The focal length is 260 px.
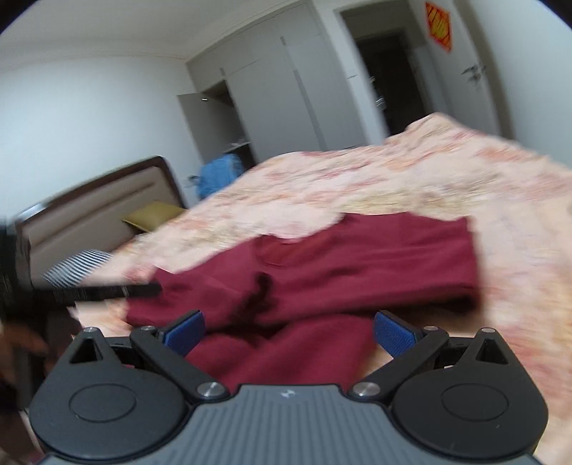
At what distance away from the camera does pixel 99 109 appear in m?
1.693

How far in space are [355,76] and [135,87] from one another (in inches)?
90.30

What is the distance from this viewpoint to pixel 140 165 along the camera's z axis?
191.5 centimetres

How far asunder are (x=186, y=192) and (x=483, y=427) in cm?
291.0

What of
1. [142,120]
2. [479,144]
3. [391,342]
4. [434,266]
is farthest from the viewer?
[142,120]

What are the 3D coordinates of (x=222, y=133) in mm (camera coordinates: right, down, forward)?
(-884, -1538, 3236)

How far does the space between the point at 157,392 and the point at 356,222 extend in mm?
383

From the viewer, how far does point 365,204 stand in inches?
19.86

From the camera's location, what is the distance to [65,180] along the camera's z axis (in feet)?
4.762

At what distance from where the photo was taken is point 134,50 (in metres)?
1.938

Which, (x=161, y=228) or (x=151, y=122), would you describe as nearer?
(x=161, y=228)

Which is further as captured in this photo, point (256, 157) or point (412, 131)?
point (256, 157)

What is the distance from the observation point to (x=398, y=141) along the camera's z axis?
1.120m

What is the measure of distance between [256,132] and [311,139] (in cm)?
66.9

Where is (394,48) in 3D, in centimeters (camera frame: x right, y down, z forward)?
(163.6, -310.2, 301.3)

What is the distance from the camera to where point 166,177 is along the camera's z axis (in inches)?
84.25

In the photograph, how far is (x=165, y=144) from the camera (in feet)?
7.935

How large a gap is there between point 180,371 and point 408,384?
0.059 meters

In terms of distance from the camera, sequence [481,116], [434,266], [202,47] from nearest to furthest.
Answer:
[434,266] < [481,116] < [202,47]

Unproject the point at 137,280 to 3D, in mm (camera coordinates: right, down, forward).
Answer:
(-391, 81, 602)

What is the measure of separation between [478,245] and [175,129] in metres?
3.033

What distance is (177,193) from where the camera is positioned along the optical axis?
87.01 inches

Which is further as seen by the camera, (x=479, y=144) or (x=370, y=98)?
(x=370, y=98)
